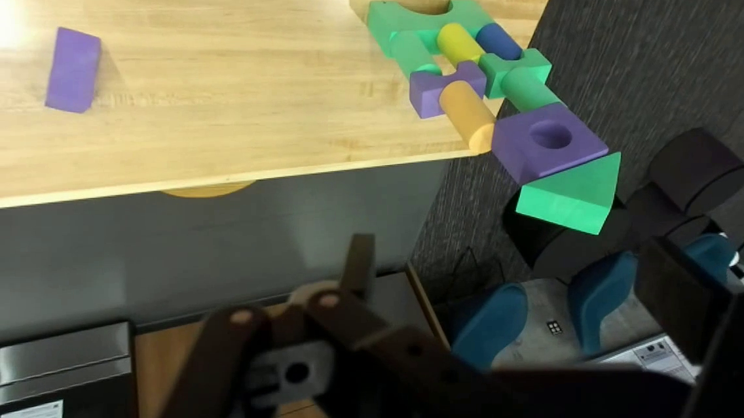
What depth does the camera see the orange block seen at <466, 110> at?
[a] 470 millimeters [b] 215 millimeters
a
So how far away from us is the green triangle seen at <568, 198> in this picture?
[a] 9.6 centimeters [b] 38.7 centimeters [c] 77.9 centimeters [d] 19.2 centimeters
b
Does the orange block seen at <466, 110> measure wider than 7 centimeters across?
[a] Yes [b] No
b
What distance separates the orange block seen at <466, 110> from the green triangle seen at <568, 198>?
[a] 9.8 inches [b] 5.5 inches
b
